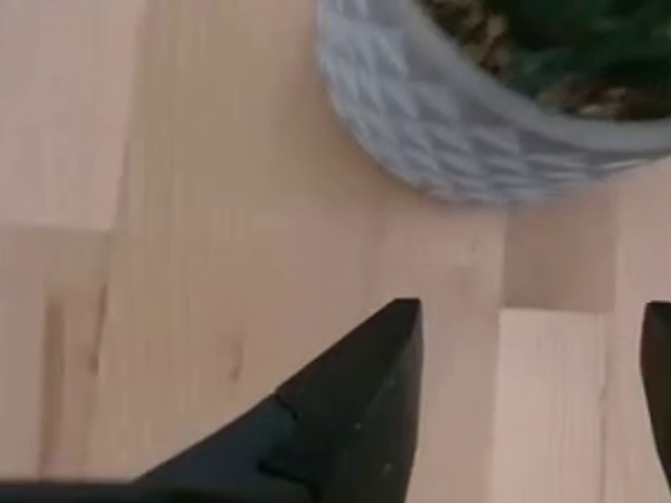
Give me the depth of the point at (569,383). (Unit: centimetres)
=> 28.0 centimetres
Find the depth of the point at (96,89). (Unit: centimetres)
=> 27.1 centimetres
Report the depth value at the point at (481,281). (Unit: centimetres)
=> 27.9 centimetres
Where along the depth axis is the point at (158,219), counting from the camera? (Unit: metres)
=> 0.271 metres
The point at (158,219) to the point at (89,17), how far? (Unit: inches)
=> 2.9 inches
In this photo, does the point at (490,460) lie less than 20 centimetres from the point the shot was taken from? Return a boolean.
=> false
